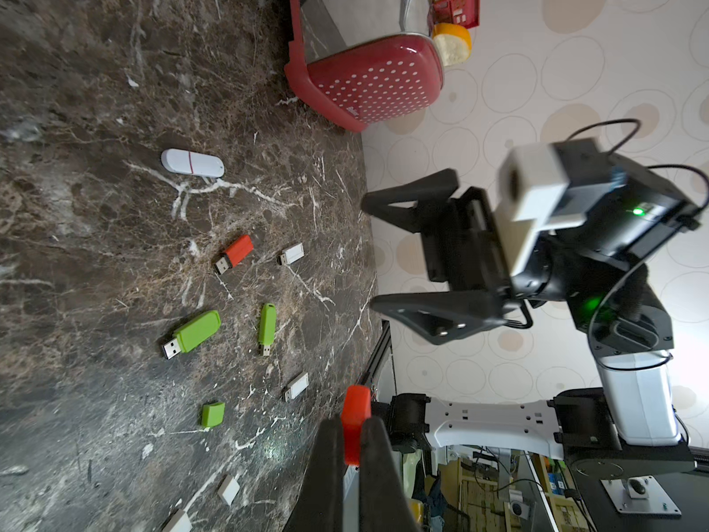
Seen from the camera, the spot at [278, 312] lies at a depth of 373 millimeters.
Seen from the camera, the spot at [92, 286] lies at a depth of 188 millimeters.
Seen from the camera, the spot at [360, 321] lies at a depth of 648 millimeters.
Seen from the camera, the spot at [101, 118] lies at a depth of 196 millimeters.
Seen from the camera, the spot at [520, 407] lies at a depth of 463 millimeters.
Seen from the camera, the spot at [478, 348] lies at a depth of 812 millimeters.
